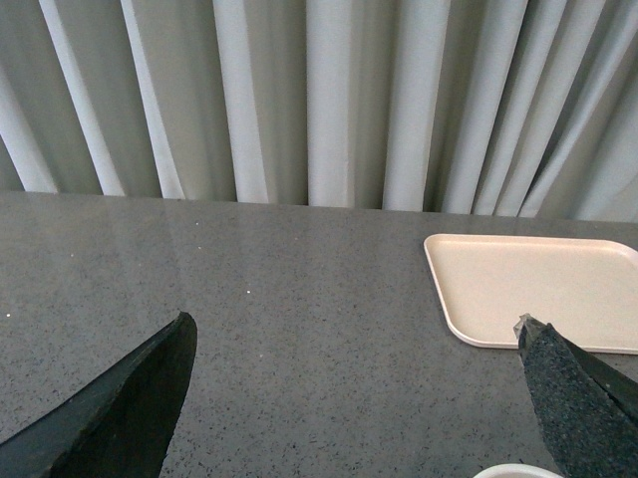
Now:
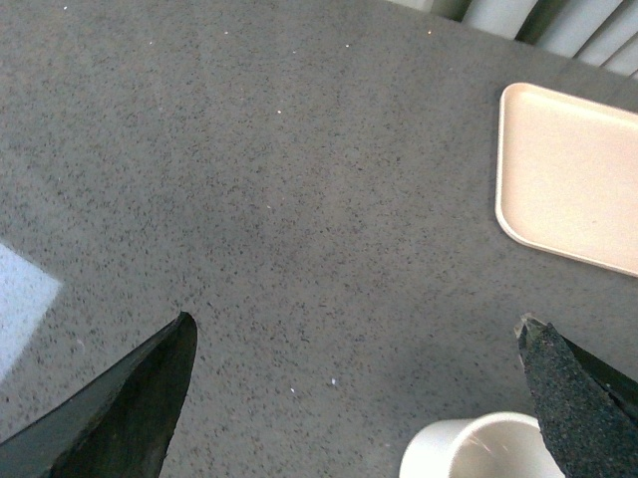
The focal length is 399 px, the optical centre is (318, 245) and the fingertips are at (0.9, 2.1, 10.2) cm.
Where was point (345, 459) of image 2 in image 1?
out of view
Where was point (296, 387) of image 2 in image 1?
out of view
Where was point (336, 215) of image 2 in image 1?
[311, 359]
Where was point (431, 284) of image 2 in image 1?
[411, 399]
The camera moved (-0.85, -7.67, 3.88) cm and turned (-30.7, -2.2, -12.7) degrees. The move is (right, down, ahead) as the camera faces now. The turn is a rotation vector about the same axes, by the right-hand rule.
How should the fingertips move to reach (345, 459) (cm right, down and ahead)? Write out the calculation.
In image 1: out of view, so can't triangulate
Depth ≈ 27.6 cm
Right of the camera ≈ 1.9 cm
Down from the camera ≈ 15.0 cm
Offset = (right, down, depth) − fingertips = (1.9, 15.0, 27.6) − (0.9, 2.1, 10.2) = (1.0, 12.9, 17.4) cm
Between the fingers? no
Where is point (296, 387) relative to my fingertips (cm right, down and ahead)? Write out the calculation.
In image 1: out of view, so can't triangulate
Depth ≈ 29.0 cm
Right of the camera = (x − centre x) × depth ÷ focal length = (296 − 318) × 29.0 ÷ 399 = -1.6 cm
Down from the camera = (y − centre y) × depth ÷ focal length = (387 − 245) × 29.0 ÷ 399 = 10.3 cm
Offset = (right, down, depth) − fingertips = (-1.6, 10.3, 29.0) − (0.9, 2.1, 10.2) = (-2.5, 8.2, 18.8) cm
Between the fingers? no
